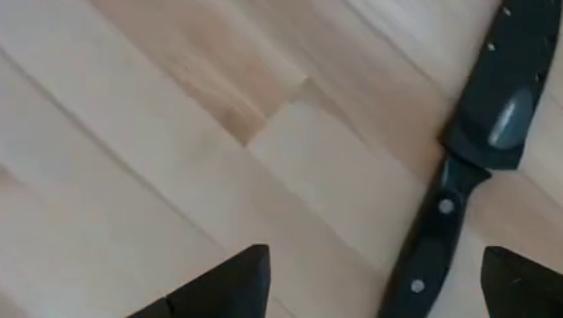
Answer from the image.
Seen from the camera, pixel (189, 100) lies at a depth of 21.0 centimetres.
The camera sees the black knife seen at (469, 166) at a depth of 18.1 centimetres.
In camera coordinates, pixel (450, 36) has a depth of 18.6 centimetres.
Seen from the camera, pixel (375, 88) lies at a depth of 19.4 centimetres.
